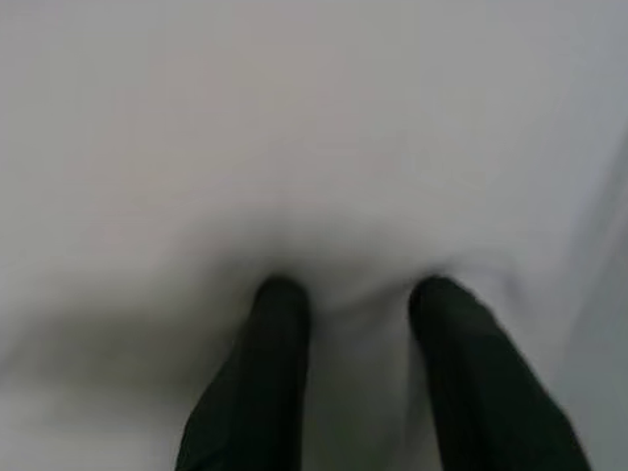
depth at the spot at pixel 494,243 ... 10.7 centimeters.
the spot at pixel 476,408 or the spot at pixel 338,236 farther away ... The spot at pixel 338,236.
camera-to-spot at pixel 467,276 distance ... 10.7 centimeters.
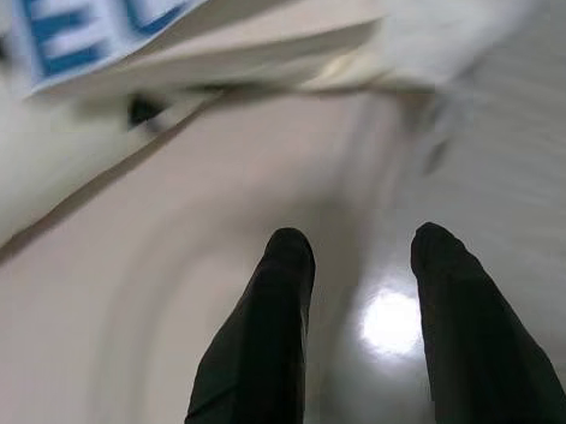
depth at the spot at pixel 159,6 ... 17.1 centimeters.
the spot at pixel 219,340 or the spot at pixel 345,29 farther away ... The spot at pixel 345,29.
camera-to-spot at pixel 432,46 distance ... 24.4 centimeters.
